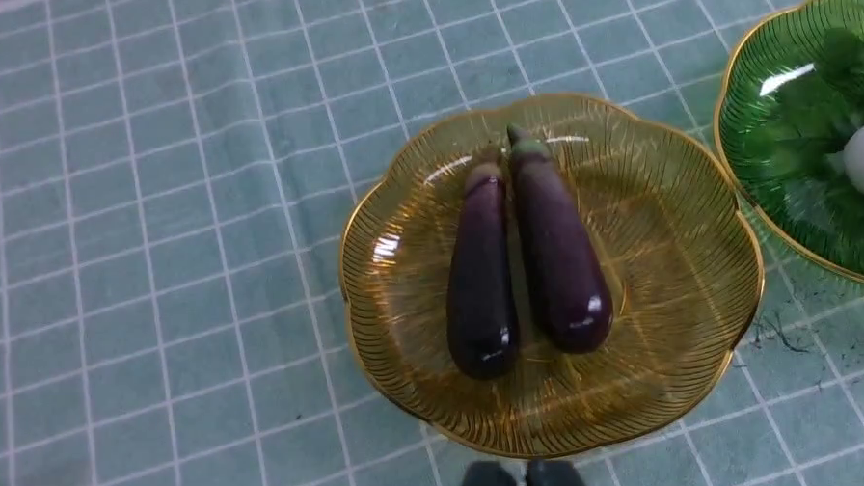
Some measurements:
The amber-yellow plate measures 246 millimeters across.
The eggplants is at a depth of 504 millimeters.
